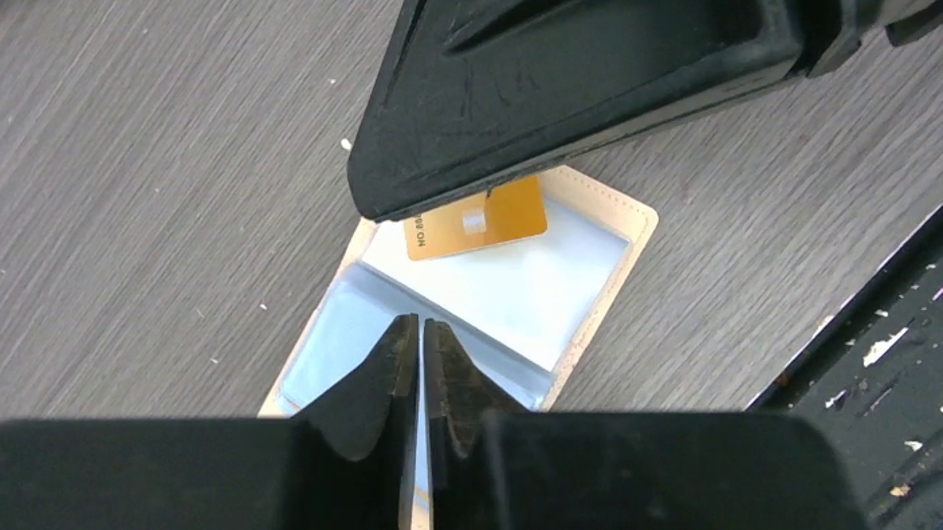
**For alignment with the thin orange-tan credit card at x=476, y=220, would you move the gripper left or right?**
Right.

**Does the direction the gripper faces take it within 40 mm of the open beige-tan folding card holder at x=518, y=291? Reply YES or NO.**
NO.

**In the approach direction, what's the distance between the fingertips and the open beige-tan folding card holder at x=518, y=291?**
5.5 cm.

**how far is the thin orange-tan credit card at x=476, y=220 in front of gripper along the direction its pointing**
7.4 cm.

